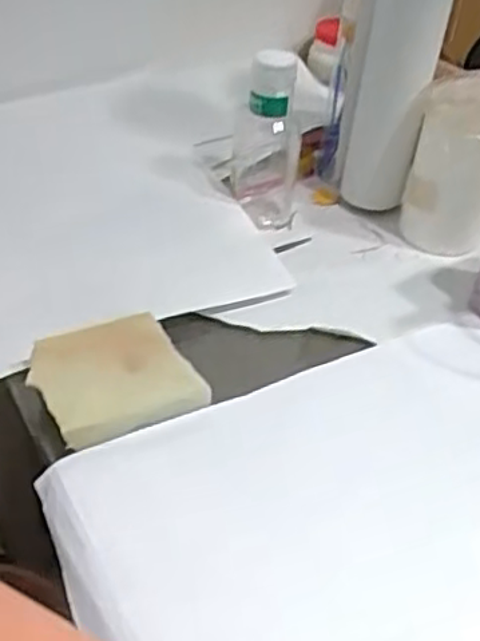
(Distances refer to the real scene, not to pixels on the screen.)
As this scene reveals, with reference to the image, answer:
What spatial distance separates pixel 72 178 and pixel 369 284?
33.7cm

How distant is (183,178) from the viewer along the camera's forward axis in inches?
32.49

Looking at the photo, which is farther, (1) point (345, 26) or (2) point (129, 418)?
(1) point (345, 26)

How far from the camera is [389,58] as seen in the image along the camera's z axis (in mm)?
732

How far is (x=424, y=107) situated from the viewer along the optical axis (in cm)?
74.5

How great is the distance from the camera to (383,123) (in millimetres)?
781

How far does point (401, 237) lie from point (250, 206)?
15.7cm

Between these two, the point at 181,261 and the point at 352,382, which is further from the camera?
the point at 181,261

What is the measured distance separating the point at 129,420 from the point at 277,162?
14.50 inches

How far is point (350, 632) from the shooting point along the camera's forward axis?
0.547 meters

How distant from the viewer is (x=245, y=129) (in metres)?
0.781

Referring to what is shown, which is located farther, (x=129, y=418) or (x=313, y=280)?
(x=313, y=280)

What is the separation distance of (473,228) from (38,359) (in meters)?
0.447

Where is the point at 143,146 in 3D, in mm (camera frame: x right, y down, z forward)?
(-104, -186, 863)

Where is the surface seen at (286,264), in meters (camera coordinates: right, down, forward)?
(0.046, -0.054, 0.774)

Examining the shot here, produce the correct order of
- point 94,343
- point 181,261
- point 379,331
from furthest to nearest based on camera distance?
point 181,261, point 379,331, point 94,343

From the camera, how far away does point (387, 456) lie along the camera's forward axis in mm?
594

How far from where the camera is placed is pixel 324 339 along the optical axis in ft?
2.204

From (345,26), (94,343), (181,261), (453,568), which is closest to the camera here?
(453,568)

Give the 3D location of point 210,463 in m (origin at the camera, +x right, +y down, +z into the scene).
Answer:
(-0.022, 0.108, 0.586)

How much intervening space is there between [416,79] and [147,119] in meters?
0.278

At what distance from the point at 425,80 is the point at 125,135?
0.310 meters

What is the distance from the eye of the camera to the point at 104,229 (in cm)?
89.3
